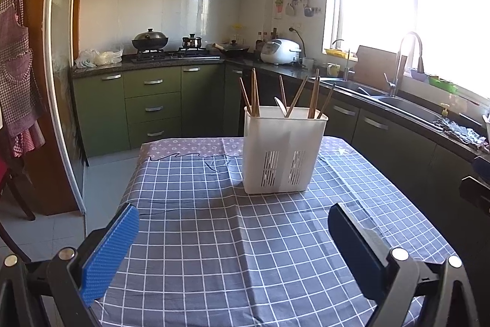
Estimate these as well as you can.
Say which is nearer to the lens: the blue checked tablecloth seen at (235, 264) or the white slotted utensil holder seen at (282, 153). I'd say the blue checked tablecloth.
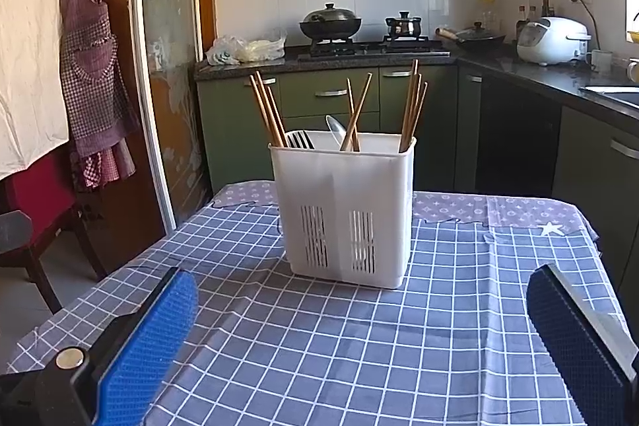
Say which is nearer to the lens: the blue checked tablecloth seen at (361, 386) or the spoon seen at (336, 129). I'd say the blue checked tablecloth.
